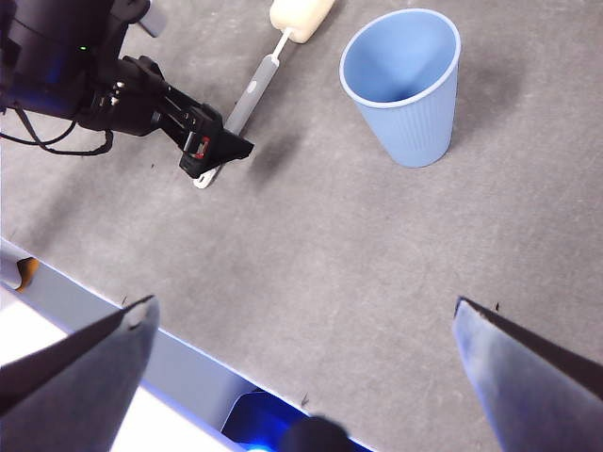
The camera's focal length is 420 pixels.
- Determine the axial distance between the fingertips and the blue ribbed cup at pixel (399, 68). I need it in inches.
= 10.0
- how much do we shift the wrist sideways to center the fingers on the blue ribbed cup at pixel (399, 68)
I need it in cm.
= 7.4 right
